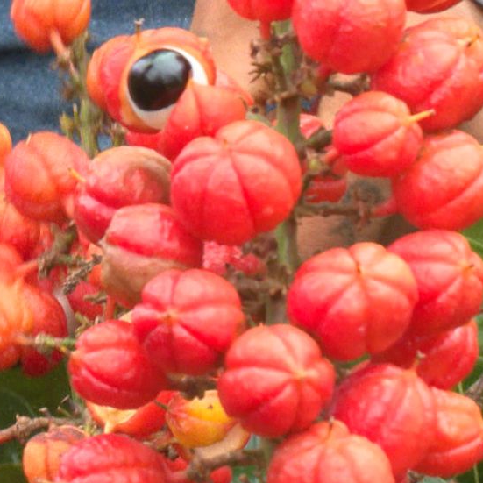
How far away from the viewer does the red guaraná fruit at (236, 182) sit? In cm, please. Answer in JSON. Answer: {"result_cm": 30.2}
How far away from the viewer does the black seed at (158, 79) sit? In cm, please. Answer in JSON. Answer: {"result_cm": 34.1}
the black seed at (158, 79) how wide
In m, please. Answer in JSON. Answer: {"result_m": 0.012}
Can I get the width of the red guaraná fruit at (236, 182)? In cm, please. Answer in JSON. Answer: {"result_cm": 2.2}
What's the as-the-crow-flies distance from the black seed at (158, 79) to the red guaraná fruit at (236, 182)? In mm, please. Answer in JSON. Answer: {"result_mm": 46}
